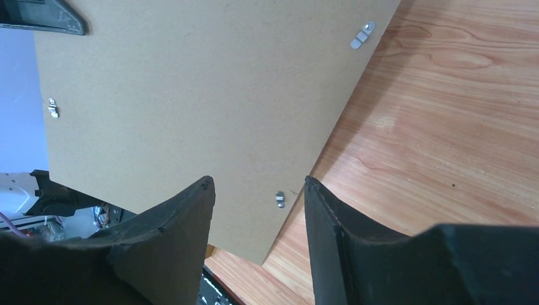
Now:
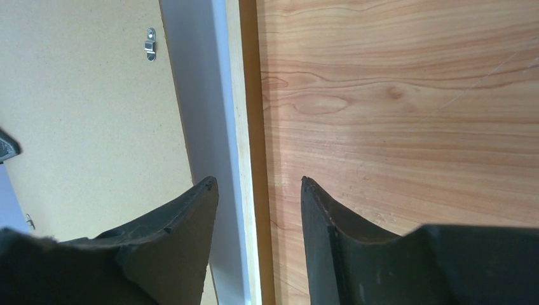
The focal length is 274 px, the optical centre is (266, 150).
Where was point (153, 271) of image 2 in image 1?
on the gripper
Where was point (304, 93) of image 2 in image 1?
[446, 46]
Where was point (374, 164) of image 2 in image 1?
[499, 121]
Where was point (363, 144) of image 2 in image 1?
[494, 101]
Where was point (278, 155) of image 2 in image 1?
[392, 99]
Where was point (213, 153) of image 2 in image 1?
hidden
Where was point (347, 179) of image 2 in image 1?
[463, 130]
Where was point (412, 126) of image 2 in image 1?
out of view
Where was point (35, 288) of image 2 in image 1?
on the gripper
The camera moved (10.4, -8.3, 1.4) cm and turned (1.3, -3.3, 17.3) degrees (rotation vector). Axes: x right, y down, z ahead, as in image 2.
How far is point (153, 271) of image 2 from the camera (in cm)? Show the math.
Same point in image 1: it moves with the camera, so can't triangulate
Depth: about 6.8 cm
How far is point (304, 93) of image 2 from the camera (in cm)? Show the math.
Same point in image 1: (446, 46)
Lens distortion: small
Corrected for the turn = (446, 46) rotated by (-1.3, 3.3, -17.3) degrees = (427, -3)
Shift in x = 427 - 304 = 123 px
Pixels from centre = 427 - 266 = 161 px
Depth = (focal length * move right - pixels from centre * move ahead) / shift = (274 * 10.4 - 161 * 1.4) / 123 = (2849.6 - 225.4) / 123 = 2624.2 / 123 = 21.3 cm
